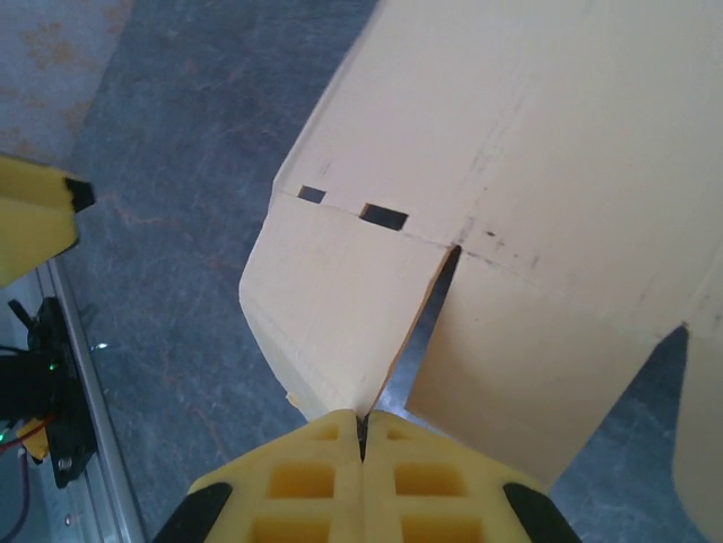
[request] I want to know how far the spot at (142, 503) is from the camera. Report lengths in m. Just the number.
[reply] 0.335
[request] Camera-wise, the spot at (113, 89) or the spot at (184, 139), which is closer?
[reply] spot at (184, 139)
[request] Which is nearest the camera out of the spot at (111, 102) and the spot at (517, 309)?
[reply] spot at (517, 309)
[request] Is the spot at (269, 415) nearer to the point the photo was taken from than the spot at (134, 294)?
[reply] Yes
